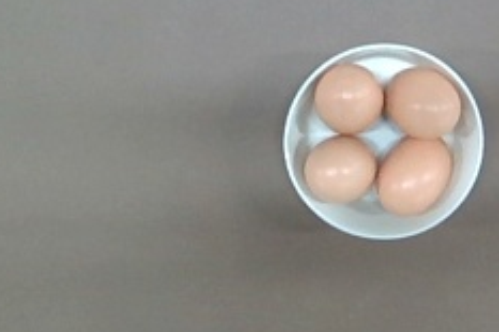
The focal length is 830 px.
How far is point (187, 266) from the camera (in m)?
0.556
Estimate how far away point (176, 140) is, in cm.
54.5
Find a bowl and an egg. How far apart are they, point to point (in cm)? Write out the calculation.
Bowl: pixel (365, 219), depth ≈ 51.4 cm
Egg: pixel (414, 176), depth ≈ 50.1 cm
Difference in the image plane ≈ 4.1 cm
Depth difference = 51.4 - 50.1 = 1.3 cm
Total distance = √(difference in the image plane² + depth difference²) = √(4.1² + 1.3²) = 4.3 cm
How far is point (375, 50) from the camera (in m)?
0.521
